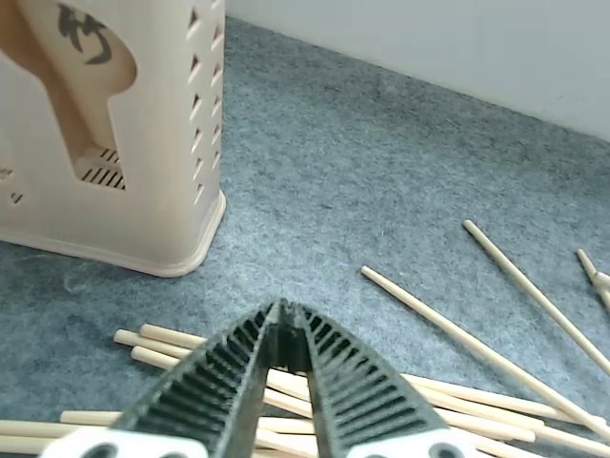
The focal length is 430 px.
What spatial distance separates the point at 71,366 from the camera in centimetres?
18.5

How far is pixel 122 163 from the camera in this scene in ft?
0.57

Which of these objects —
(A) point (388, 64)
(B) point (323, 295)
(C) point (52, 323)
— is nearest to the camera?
(C) point (52, 323)

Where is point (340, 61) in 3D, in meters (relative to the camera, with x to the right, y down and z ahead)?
(0.024, -0.164, 0.419)

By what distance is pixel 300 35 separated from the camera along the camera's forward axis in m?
0.44

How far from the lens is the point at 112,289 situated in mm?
213

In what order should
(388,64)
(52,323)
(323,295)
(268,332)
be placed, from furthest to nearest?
(388,64) > (323,295) > (52,323) > (268,332)

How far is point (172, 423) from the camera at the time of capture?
0.263ft

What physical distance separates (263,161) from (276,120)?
52 millimetres

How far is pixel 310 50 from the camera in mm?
424

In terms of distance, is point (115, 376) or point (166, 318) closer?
point (115, 376)

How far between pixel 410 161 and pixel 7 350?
0.891ft

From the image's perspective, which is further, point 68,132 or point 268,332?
point 68,132

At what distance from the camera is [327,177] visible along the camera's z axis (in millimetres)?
300

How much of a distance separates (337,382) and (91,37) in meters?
0.14

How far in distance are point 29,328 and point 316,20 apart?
1.201 feet

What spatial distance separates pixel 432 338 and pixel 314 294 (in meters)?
0.07

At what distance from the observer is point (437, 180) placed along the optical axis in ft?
1.05

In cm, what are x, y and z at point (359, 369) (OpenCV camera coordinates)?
(1.0, 3.1, 9.6)

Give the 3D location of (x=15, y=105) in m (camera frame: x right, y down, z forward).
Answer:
(-0.111, -0.046, 0.159)

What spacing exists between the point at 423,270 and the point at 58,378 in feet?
0.63

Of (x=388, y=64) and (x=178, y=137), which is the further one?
(x=388, y=64)

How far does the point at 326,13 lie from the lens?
1.376ft
